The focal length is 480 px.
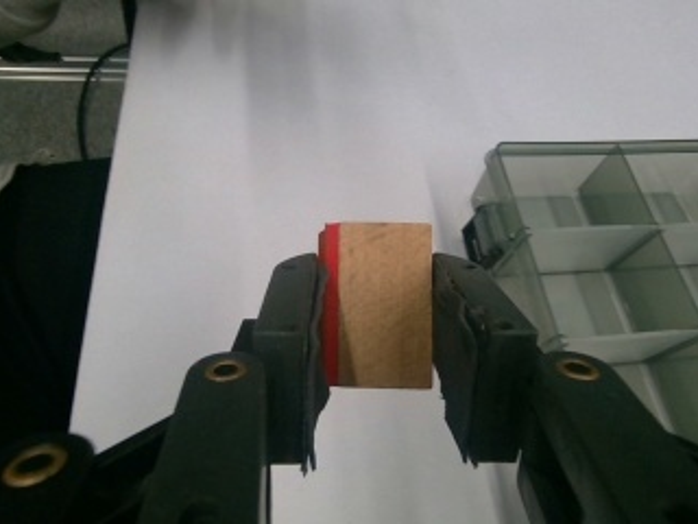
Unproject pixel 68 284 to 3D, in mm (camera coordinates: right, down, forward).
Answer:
(-193, 16, 319)

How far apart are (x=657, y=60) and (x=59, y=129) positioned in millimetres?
1137

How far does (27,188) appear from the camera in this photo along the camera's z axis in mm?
348

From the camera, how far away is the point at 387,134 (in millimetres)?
277

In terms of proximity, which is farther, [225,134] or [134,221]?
[225,134]

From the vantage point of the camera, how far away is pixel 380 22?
0.325 metres

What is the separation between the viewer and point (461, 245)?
0.246 metres

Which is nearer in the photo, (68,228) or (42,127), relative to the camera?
(68,228)

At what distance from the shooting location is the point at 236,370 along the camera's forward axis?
6.7 centimetres

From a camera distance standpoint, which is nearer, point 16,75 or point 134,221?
point 134,221

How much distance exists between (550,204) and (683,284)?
0.266ft

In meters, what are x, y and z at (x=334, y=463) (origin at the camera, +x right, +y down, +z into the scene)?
(-0.006, 0.081, 0.189)

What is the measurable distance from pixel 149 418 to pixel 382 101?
0.215 m

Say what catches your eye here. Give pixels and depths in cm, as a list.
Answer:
- grey compartment box [659,274]: 21.2 cm

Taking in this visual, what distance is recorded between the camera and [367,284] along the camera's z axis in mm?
85

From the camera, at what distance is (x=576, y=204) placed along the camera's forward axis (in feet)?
0.868

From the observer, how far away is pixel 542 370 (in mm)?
68

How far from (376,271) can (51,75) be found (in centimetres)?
133.7
